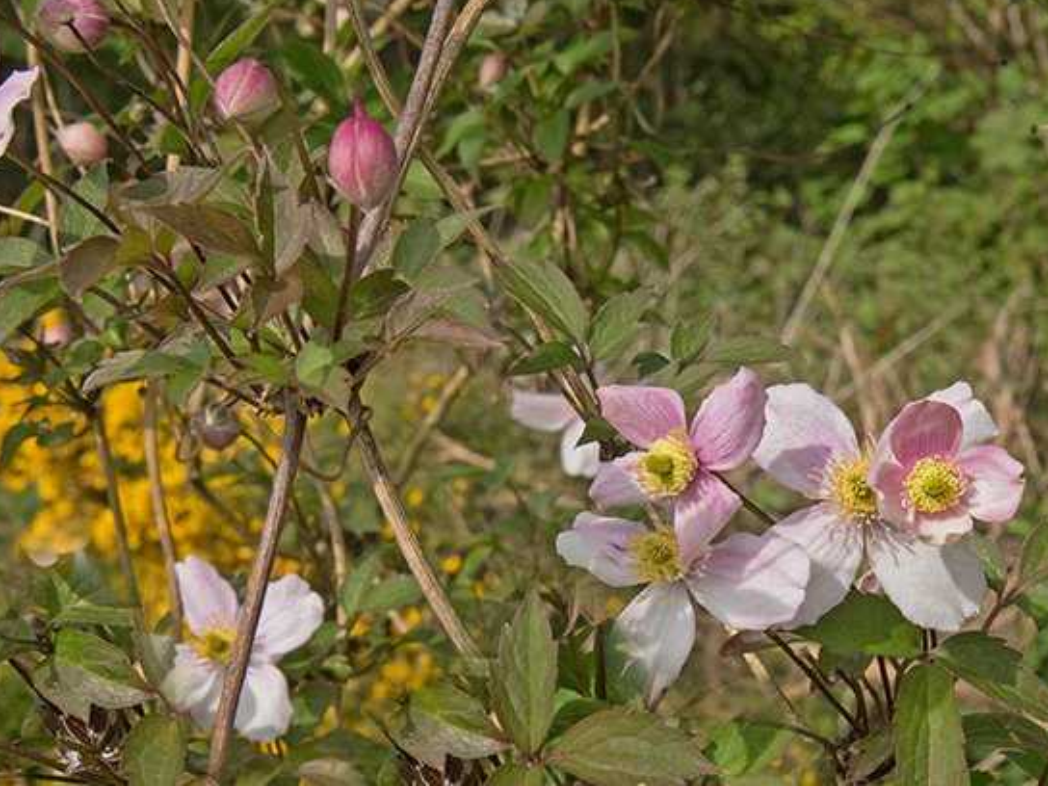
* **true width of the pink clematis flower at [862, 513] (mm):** 57
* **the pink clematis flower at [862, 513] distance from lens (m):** 0.67
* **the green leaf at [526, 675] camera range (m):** 0.65
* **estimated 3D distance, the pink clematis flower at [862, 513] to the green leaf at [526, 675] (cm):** 8
